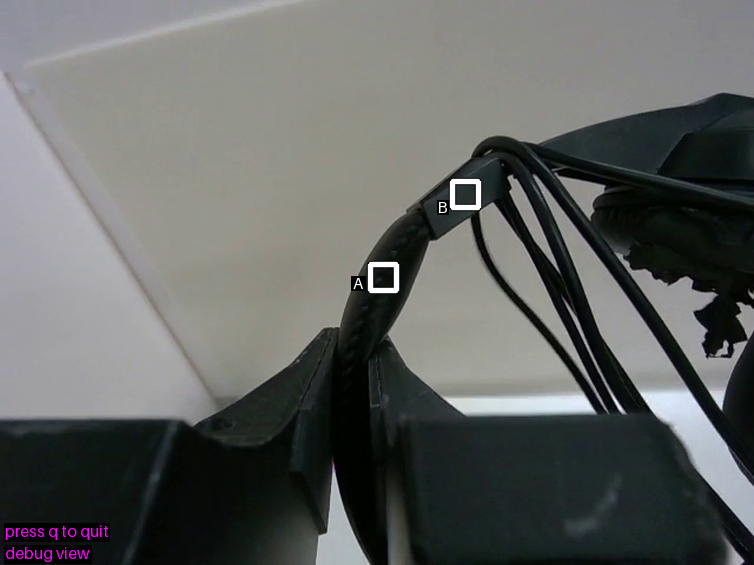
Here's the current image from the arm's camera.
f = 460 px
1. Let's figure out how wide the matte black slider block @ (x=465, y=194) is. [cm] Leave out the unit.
1.2
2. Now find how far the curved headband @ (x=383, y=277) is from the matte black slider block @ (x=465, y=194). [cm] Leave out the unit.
3.0
